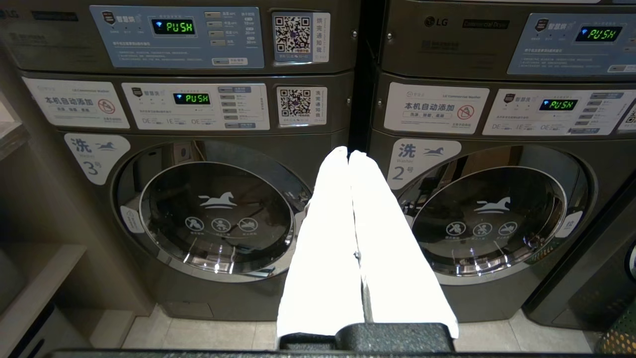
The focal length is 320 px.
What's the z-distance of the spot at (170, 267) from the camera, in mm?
1045 millimetres, roughly.
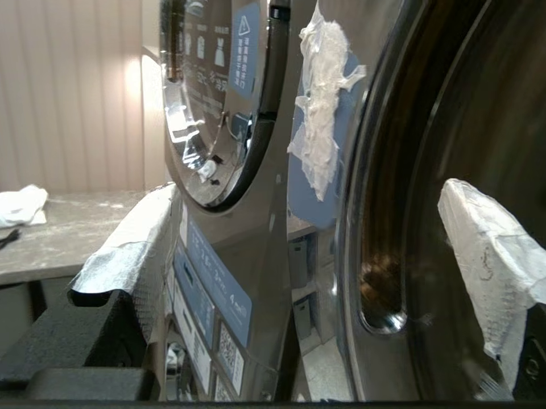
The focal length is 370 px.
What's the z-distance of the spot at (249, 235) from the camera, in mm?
494 millimetres, roughly.
